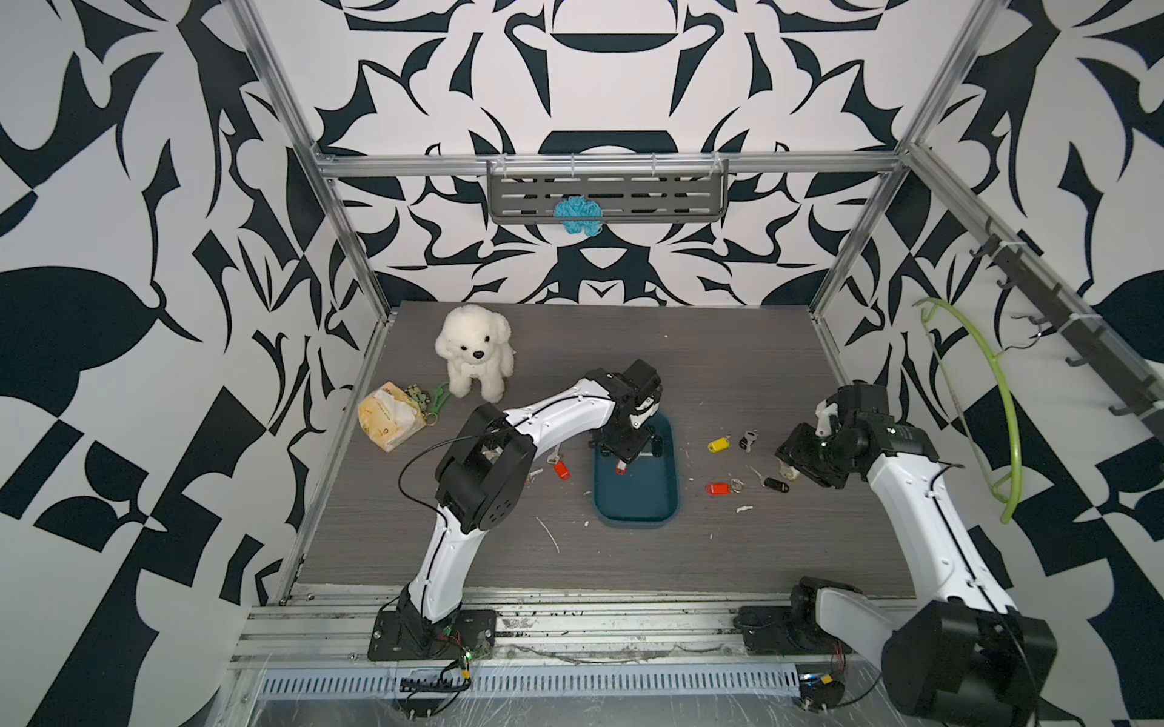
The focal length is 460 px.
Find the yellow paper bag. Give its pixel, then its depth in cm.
(390, 415), 95.9 cm
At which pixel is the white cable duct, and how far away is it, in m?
(661, 680), 0.717 m
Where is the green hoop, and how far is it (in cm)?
(966, 317), 75.9 cm
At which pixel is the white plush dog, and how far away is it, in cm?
(474, 341), 92.1 cm
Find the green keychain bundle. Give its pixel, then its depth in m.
(429, 403), 1.033 m
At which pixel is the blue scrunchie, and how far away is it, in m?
(578, 214), 0.923 m
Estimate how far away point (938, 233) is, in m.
0.88
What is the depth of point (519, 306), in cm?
124.7
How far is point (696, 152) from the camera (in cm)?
94.9
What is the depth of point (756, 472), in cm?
94.1
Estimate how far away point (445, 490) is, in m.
0.55
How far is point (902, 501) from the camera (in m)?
0.51
